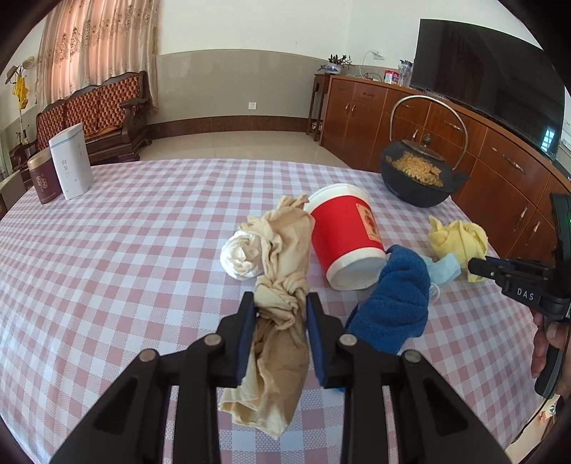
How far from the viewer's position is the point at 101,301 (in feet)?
0.471

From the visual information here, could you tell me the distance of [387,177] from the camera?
0.326 meters

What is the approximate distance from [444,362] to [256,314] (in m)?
0.170

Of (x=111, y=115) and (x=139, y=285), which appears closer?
(x=139, y=285)

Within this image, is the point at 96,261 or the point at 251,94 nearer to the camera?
the point at 96,261

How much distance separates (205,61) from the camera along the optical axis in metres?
1.540

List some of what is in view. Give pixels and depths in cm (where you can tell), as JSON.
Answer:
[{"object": "white crumpled tissue", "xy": [239, 257], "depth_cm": 15.8}, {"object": "checked tablecloth", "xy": [125, 250], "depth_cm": 19.2}, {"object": "knotted beige cloth", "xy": [285, 263], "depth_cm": 11.8}, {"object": "sofa", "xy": [95, 117]}, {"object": "red paper cup", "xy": [345, 235], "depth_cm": 16.4}, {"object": "TV", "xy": [492, 77]}]

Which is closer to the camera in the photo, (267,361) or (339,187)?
(267,361)

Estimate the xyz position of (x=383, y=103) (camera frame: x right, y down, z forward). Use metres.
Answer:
(0.701, -0.936, 1.115)

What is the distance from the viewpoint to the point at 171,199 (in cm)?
26.9

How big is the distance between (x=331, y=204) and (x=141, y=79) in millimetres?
2383

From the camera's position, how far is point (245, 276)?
0.176 m

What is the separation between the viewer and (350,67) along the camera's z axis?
5.431 ft

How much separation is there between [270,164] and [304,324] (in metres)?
0.324

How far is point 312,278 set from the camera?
193 mm

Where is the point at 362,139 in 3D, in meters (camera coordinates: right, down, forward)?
(0.629, -0.785, 1.436)

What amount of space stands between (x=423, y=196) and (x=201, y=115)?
2.355 meters

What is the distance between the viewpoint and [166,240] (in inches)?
8.30
